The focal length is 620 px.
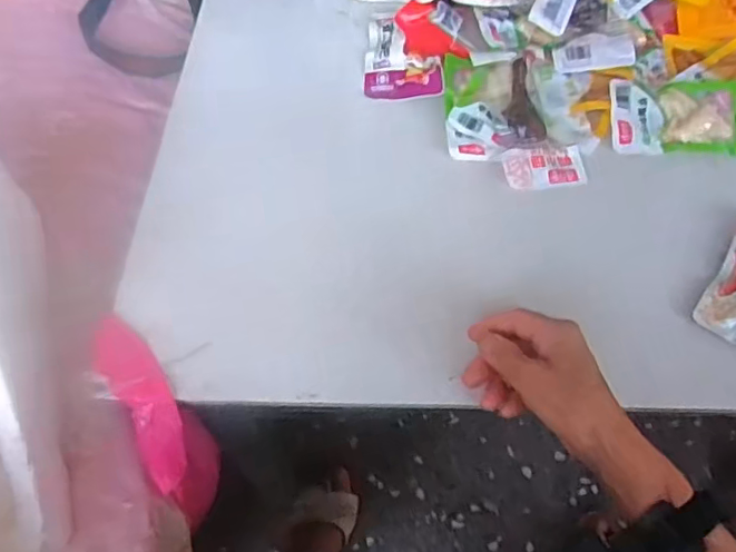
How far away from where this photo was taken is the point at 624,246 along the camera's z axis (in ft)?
1.748

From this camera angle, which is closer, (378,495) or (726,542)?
(726,542)

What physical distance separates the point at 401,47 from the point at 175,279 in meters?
0.336

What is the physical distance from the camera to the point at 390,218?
563mm

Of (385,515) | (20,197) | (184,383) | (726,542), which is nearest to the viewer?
(726,542)

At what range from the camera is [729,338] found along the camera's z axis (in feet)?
1.579

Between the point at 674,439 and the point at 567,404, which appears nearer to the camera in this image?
the point at 567,404

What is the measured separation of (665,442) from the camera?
92.6cm

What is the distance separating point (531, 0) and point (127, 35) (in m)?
0.451

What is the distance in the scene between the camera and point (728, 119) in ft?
1.942

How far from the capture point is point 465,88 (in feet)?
2.051

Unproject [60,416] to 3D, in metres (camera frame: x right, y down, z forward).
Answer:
(-0.233, 0.107, 0.495)

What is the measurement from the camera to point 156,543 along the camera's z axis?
0.497 meters

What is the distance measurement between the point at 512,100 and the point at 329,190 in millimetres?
201

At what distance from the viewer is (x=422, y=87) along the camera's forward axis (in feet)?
2.070

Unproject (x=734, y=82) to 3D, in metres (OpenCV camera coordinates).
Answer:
(0.367, -0.194, 0.600)

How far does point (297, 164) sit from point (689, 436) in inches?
27.64

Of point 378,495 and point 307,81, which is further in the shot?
point 378,495

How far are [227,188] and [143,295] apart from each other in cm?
12.7

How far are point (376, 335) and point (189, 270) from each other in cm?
16.8

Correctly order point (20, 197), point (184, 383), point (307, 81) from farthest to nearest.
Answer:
point (307, 81), point (20, 197), point (184, 383)

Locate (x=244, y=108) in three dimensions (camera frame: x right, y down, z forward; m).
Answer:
(-0.122, -0.167, 0.631)

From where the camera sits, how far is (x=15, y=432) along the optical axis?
0.438m
